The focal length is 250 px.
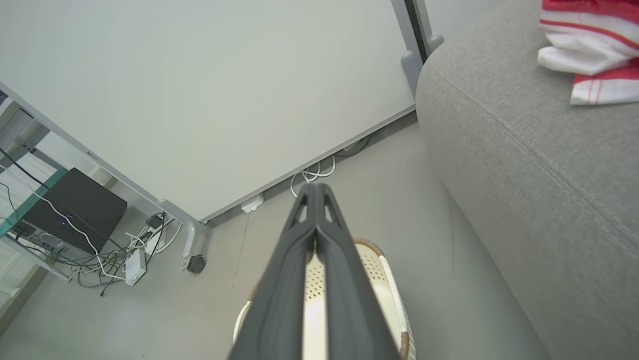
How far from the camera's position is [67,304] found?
1.342m

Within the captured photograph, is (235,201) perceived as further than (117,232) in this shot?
No

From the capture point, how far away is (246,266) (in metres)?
0.787

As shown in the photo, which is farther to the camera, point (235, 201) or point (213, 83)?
point (235, 201)

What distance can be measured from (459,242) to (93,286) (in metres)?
1.787

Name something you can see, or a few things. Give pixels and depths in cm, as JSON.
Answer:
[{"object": "black box", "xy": [75, 210], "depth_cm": 160.4}, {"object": "power strip", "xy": [135, 267], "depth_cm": 111.9}]

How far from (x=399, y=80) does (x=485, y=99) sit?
0.488 m

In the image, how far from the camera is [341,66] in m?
0.663

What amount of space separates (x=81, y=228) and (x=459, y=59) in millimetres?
2191

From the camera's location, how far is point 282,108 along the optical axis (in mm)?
722

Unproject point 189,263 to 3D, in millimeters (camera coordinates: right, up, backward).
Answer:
(-455, -304, -866)

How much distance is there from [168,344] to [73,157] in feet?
6.374

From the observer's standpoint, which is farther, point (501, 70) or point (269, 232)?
point (269, 232)

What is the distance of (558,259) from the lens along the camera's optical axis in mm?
177

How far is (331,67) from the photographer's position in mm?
662

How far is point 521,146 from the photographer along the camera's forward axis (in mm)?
211

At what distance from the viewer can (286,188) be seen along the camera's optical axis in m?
0.958

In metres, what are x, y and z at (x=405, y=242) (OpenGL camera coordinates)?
(0.209, -0.151, -0.568)
